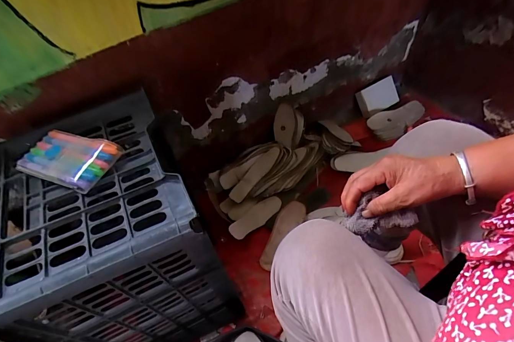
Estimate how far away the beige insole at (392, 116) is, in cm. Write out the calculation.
Endpoints: (368, 127), (424, 107)
Real size: about 21.4 cm
Size in the image = sqrt((424 - 368)^2 + (127 - 107)^2) = 59 px
Focal length: about 280 px
Distance = focal length * real size / size in the image = 280 * 21.4 / 59 = 101.6 cm
